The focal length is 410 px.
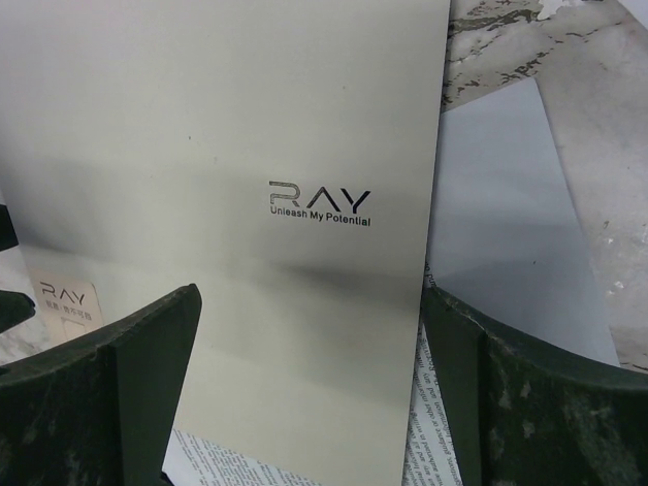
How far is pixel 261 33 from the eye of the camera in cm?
13.9

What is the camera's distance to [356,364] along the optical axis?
0.17 meters

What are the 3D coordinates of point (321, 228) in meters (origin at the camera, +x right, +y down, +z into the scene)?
(-0.001, -0.006, 0.156)

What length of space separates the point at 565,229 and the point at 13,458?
139mm

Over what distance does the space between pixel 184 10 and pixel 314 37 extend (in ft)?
0.18

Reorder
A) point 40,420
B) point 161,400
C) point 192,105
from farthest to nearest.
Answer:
point 192,105 → point 161,400 → point 40,420

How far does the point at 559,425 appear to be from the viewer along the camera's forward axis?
0.206ft

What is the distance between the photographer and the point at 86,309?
233mm

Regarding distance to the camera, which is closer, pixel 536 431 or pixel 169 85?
pixel 536 431

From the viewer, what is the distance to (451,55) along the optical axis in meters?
0.12

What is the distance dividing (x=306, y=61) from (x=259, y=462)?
0.21 metres

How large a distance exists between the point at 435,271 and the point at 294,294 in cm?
6.1

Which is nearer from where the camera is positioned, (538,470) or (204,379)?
(538,470)

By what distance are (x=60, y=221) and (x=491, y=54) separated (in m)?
0.23

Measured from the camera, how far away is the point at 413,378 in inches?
6.48

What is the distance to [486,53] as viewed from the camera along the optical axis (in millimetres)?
112

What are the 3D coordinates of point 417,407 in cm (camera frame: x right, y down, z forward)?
(3.9, 6.9, 16.9)

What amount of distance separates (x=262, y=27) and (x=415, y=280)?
10.3 centimetres

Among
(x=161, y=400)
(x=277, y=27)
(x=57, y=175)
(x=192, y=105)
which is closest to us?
(x=161, y=400)

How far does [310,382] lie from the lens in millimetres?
187

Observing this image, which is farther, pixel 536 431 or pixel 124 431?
pixel 124 431

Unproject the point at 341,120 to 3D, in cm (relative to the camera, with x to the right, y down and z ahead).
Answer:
(0.6, -4.2, 13.8)

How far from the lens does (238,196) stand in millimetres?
167
